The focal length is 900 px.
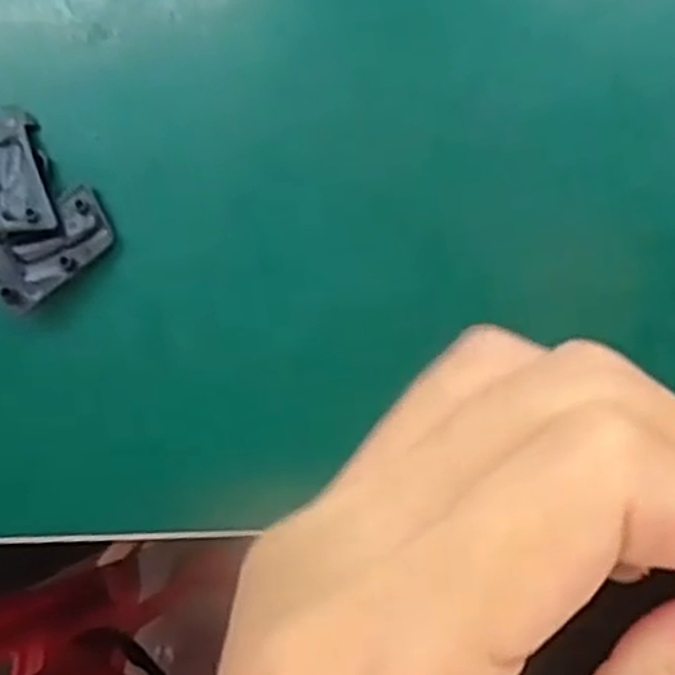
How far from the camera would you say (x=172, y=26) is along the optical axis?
24.0 cm

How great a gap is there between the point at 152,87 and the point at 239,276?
0.05 metres

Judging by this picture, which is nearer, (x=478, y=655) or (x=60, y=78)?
(x=478, y=655)

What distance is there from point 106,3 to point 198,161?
0.148 feet

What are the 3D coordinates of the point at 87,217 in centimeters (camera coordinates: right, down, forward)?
(-6.1, -2.9, 24.1)

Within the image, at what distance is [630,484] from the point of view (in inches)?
4.10

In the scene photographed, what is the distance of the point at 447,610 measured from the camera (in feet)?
0.33

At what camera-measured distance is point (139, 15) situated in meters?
0.24

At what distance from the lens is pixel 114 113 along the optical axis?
0.795 ft

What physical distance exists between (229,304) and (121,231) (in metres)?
0.03

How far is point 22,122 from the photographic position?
0.25m

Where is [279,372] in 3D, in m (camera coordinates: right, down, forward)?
(-0.014, 0.009, 0.225)

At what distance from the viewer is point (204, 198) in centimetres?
23.7

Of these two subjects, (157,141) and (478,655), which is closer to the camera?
(478,655)

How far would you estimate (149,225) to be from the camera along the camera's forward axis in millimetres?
239

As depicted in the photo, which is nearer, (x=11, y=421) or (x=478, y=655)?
(x=478, y=655)

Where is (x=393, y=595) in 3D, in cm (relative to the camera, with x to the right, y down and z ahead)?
(0.6, 3.0, 10.3)

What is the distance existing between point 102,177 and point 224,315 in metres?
0.05

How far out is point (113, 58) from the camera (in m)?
0.24

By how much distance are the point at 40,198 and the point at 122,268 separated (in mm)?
25

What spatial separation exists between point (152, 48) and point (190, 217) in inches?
1.66
